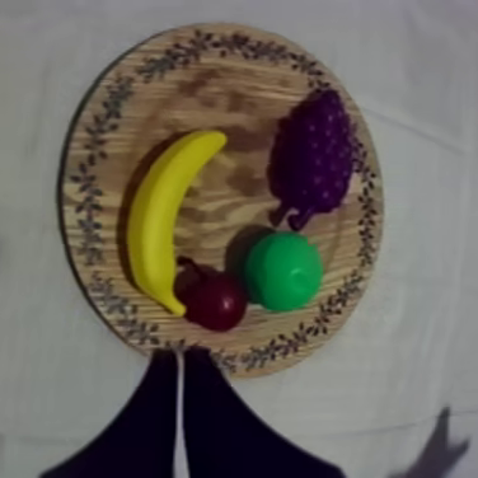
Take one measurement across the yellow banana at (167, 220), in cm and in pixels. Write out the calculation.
Actual span ≈ 13.6 cm
Endpoints: (149, 295), (188, 134)
Apparent span = sqrt((188 - 149)^2 + (295 - 134)^2) = 166 px
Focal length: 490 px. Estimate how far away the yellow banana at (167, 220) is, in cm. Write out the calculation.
Depth = focal length * actual span / apparent span = 490 * 13.6 / 166 = 40.1 cm
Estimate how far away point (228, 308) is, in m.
0.41
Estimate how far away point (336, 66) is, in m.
0.49
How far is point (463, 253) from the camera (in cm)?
55.5
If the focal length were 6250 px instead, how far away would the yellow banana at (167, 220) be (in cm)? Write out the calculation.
Depth = focal length * actual span / apparent span = 6250 * 13.6 / 166 = 512.0 cm
